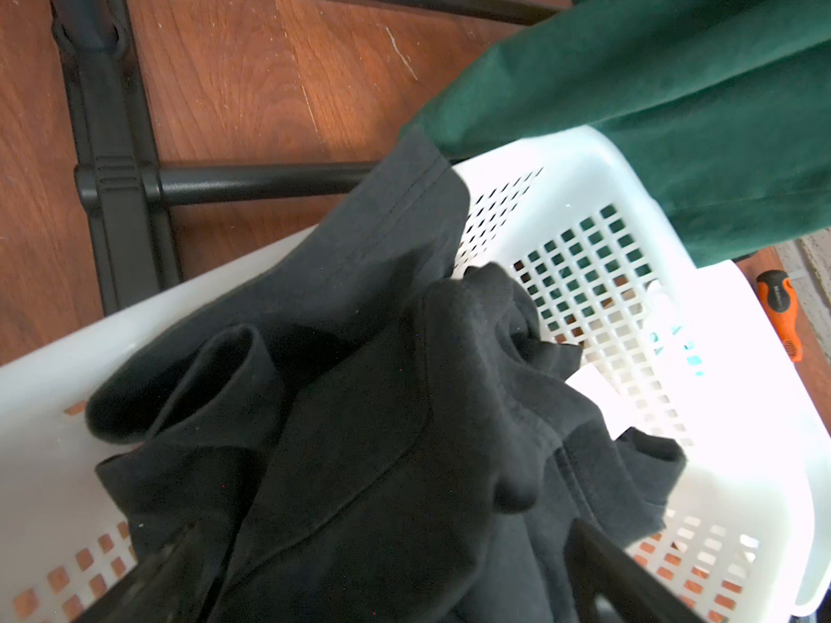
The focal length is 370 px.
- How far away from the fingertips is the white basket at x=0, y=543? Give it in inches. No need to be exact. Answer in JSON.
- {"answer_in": 4}
